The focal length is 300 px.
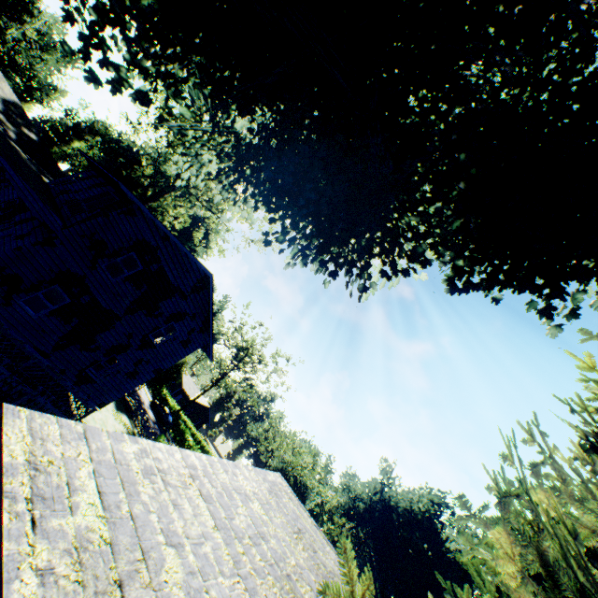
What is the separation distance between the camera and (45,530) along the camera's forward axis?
2.48 metres

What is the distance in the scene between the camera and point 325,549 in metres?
6.52

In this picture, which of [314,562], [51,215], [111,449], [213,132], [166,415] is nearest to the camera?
[111,449]

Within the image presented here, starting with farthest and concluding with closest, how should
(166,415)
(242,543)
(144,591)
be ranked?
(166,415), (242,543), (144,591)

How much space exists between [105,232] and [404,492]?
80.4m

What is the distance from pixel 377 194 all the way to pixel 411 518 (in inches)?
2811

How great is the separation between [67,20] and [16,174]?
604 centimetres

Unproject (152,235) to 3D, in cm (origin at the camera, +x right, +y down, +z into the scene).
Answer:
(-749, -323, 1532)

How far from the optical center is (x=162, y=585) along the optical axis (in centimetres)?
288

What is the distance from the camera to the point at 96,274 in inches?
570

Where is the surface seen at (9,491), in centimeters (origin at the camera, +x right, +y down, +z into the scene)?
(-242, 161, 250)

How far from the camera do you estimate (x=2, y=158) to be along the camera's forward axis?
10836 mm

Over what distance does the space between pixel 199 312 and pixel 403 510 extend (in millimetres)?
64133

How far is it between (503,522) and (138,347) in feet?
59.4

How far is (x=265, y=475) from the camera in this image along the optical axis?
7.37 metres

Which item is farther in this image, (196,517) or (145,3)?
(145,3)

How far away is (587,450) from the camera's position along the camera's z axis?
7508mm

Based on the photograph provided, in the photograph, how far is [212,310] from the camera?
1911cm

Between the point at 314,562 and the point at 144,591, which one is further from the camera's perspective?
the point at 314,562

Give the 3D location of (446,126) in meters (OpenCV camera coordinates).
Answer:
(2.14, -2.50, 4.34)

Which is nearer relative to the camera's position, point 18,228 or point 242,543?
point 242,543

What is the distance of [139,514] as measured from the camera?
337 cm

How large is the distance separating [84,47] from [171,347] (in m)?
14.9
